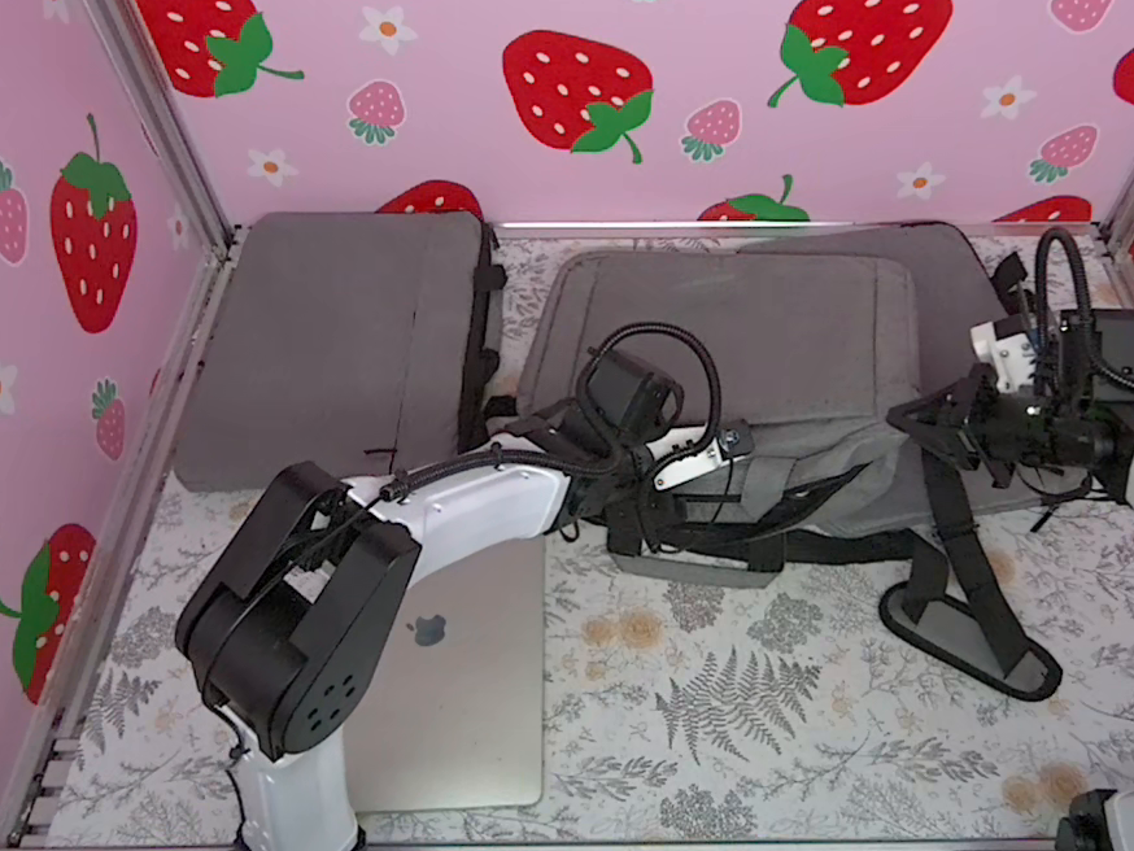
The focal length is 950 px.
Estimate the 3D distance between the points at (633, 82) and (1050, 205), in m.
0.576
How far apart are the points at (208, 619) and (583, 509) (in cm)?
27.6
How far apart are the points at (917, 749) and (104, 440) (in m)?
0.874
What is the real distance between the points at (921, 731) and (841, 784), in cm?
8.9
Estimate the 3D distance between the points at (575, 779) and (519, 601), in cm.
16.8
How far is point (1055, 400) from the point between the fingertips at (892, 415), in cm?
15.0
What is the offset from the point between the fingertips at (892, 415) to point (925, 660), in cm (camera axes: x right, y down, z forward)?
3.4, 23.0, 0.8
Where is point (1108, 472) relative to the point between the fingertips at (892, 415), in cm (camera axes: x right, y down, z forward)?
8.9, 1.8, -21.7
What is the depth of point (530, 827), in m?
0.799
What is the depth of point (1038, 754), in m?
0.833
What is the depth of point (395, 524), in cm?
52.0
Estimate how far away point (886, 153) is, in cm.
119.0
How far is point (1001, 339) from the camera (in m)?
0.846
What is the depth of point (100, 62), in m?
1.025
